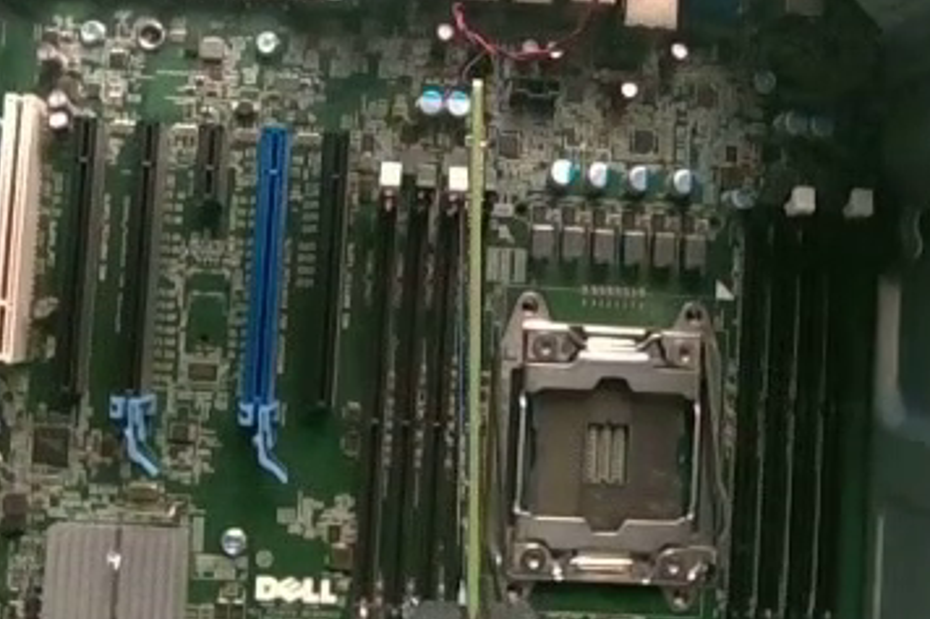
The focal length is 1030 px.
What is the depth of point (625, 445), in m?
0.34
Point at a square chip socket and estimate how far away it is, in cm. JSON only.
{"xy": [607, 416], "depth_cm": 34.2}
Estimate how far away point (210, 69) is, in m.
0.34
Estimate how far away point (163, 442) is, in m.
0.34
